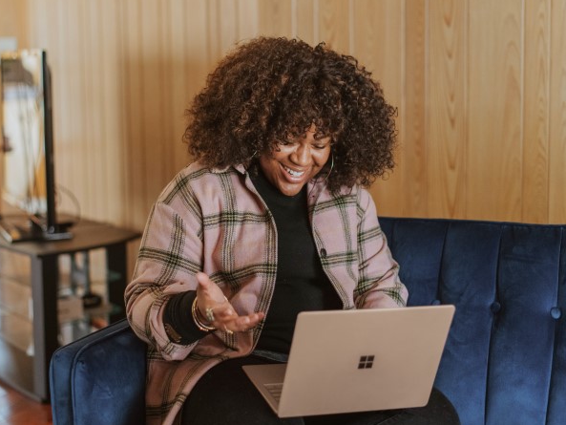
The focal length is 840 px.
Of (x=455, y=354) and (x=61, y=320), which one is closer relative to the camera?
(x=455, y=354)

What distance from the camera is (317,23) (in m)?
2.56

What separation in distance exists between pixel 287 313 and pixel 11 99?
2.01 metres

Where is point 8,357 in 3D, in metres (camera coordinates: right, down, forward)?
(-1.14, 0.60, 3.48)

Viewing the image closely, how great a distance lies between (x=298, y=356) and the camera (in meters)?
1.41

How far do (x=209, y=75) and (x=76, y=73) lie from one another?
6.19 ft

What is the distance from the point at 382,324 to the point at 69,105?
2.66 m

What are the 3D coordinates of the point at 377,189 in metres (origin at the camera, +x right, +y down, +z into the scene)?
(0.28, -0.07, 2.51)

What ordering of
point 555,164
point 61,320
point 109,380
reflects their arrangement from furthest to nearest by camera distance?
point 61,320 > point 555,164 > point 109,380

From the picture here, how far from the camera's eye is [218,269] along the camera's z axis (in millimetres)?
1833

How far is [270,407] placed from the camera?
1.56 metres

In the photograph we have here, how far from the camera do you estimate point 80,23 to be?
11.7 ft

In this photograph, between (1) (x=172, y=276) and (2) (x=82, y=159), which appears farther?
(2) (x=82, y=159)

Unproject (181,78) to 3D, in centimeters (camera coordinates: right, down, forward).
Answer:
(-37, -49, 306)

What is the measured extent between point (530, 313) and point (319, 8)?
1.19 m

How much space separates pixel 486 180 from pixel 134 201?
5.25 ft

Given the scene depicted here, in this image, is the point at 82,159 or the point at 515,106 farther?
the point at 82,159

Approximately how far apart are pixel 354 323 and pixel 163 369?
1.67ft

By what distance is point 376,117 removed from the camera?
1.91 meters

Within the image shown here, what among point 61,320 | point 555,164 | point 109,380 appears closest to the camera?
point 109,380

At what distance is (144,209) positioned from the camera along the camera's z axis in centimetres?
334

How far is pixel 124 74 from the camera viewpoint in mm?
3345

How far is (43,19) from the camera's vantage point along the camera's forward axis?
153 inches
